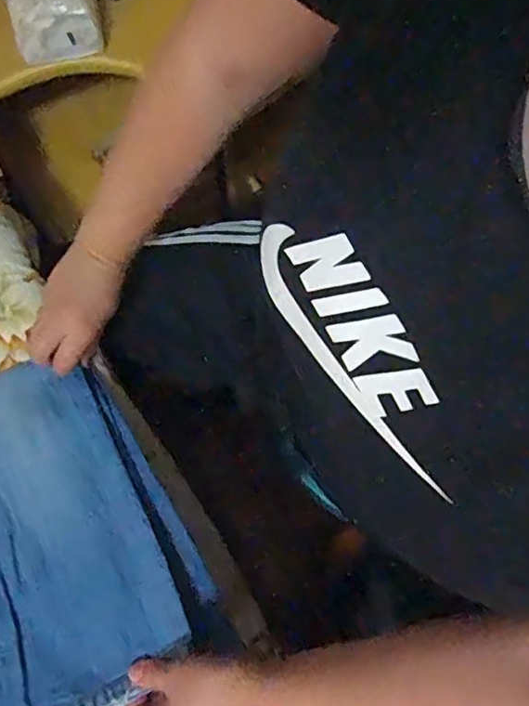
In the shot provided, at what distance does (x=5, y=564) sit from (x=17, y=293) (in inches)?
9.64

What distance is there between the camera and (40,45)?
623 mm

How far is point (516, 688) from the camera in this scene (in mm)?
304

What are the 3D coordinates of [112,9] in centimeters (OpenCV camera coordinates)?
(-17.6, -39.7, 67.3)

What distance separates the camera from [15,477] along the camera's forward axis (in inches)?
20.35

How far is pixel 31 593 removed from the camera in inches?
19.46

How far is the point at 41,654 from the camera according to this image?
47.6 centimetres

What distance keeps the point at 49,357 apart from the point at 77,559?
0.18 m

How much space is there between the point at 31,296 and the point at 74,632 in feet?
0.98

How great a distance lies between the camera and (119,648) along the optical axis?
18.82 inches

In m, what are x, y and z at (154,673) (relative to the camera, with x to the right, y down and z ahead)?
(-0.086, 0.249, 0.459)

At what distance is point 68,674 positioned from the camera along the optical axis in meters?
0.47

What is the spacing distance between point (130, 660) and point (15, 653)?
9.5 cm

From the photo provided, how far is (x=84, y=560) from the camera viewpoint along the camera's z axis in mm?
508

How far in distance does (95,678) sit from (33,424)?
0.22 m

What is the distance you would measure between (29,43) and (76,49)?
0.161ft

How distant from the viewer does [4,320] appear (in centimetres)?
54.8

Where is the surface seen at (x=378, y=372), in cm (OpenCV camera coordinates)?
(5.0, 0.9, 26.6)
